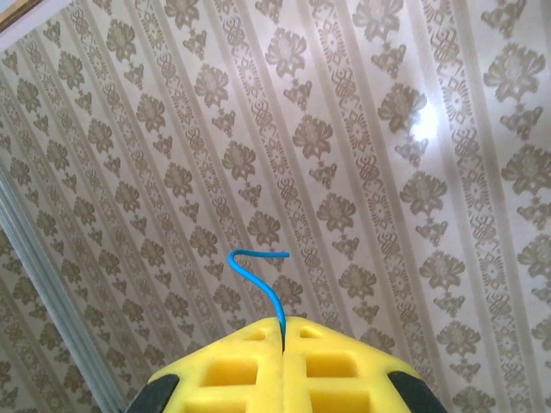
Tell me how far it is between the patterned wall at (387, 129) and the surface at (14, 189). Roughly is fine. Approx. 0.88 m.
Tell me how far it is between the surface at (300, 47) and the surface at (342, 174). Roughly is fine. Approx. 0.21 m.
Tell me how far it is between the surface at (414, 122) and the surface at (11, 160). Roughly is fine. Approx. 0.89 m.
Tell me how far it is between the surface at (470, 236) and the surface at (84, 252). Roughly is fine. Approx. 0.83 m.
